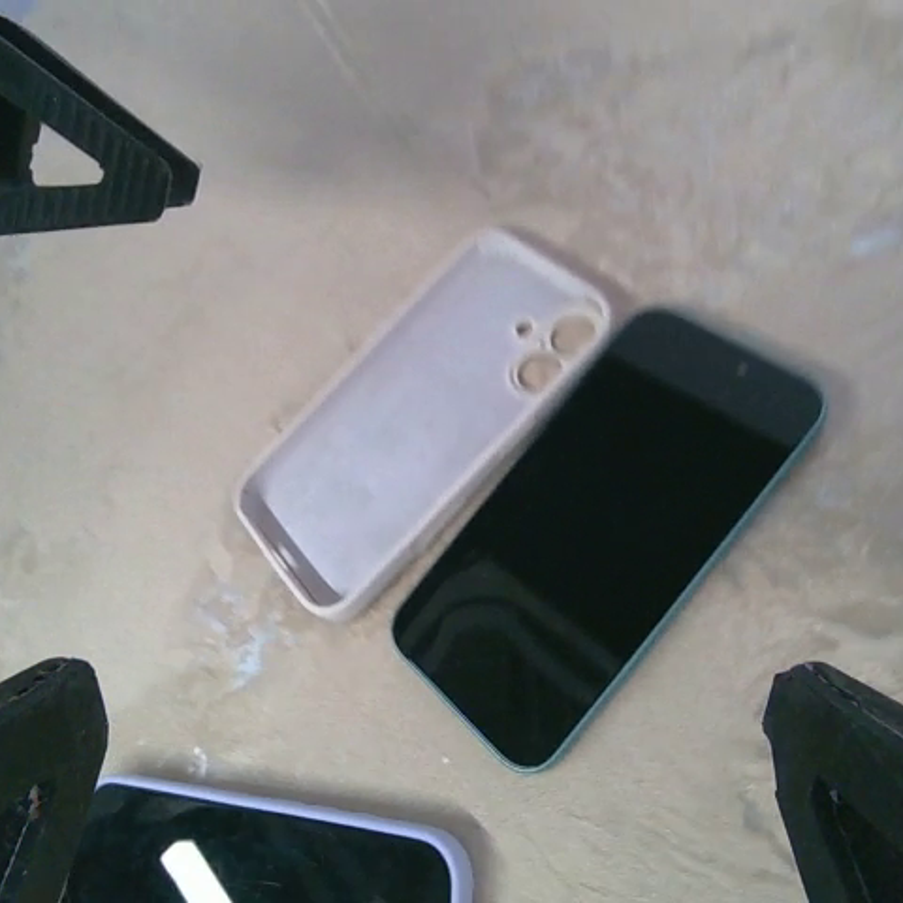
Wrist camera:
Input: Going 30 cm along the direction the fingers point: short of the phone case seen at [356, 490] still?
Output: No
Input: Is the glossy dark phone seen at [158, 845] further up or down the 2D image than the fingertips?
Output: Down
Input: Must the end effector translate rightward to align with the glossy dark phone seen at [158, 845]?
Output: No
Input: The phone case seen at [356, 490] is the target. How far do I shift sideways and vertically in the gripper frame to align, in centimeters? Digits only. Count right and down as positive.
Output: -3.1, +6.6
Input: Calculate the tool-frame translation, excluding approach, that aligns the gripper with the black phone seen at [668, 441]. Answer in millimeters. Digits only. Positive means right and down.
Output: +73, +28
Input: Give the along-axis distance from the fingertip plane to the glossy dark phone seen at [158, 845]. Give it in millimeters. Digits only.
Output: 92
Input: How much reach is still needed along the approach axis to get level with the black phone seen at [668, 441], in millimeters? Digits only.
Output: 138
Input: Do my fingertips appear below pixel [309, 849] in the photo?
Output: No
